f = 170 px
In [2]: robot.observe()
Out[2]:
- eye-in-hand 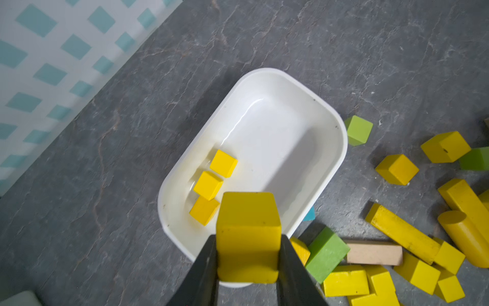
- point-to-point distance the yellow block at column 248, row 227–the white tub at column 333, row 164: 16.8 cm
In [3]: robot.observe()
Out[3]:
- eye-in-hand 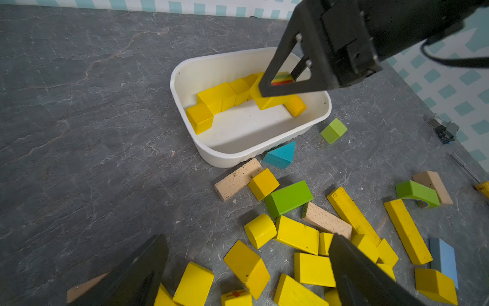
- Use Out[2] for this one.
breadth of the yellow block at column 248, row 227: 2.9 cm
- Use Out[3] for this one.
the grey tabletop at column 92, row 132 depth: 23.5 cm
